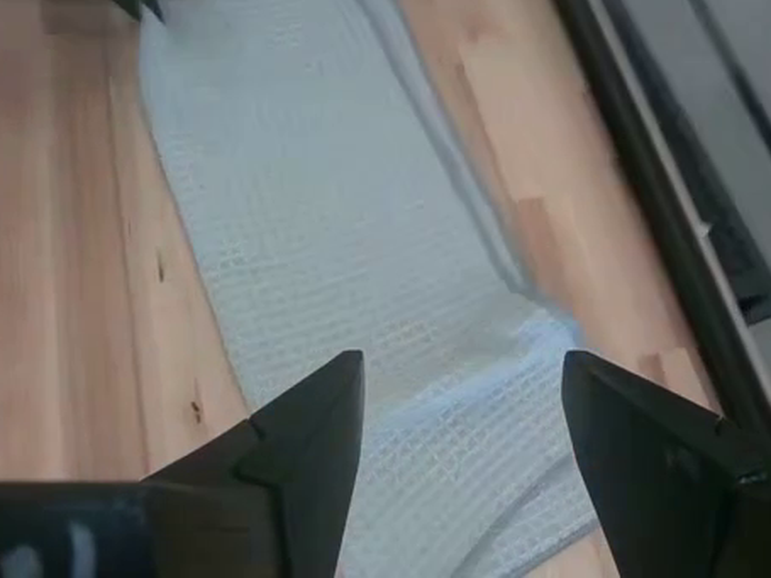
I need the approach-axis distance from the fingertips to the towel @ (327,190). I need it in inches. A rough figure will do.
9 inches
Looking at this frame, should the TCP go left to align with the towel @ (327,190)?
Yes
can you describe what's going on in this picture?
a pale, textured cloth is spread over a light wooden surface, with a fold across its lower part. two black gripper fingers reach in from the bottom, and something with a dark edge and grey panels sits along the right side. a bit of something dark green pokes in at the top left.
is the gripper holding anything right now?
it doesn't look like it's gripping anything, the jaws are wide open.
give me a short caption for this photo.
a pale, textured cloth lying on a wooden surface, seen from between a gripper's black fingers.
